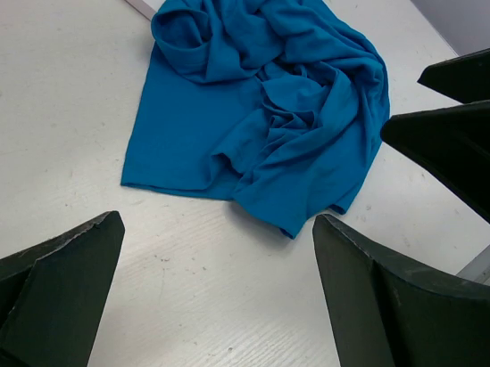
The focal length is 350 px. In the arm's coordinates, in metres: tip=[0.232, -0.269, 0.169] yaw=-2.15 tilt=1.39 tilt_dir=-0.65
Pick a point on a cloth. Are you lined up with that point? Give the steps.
Cloth: pixel (262, 116)
Going straight down, the gripper lands at: (160, 287)
Gap right in the picture ≈ 0.081 m
Gap up in the picture ≈ 0.167 m
Picture right, in the arm's axes = (cos(yaw), sin(yaw)) = (cos(-2.15), sin(-2.15)) = (-0.547, -0.837)
Picture up, in the arm's axes = (-sin(yaw), cos(yaw)) = (0.837, -0.547)
Move = gap right * picture right + gap up * picture up = 0.081 * (-0.547, -0.837) + 0.167 * (0.837, -0.547) = (0.095, -0.159) m
Goal = tip + move = (0.232, -0.269) + (0.095, -0.159) = (0.327, -0.428) m
Length of the move = sqrt(0.095^2 + (-0.159)^2) = 0.185 m
Lined up (within 0.02 m)? 0.185 >= 0.02, so no
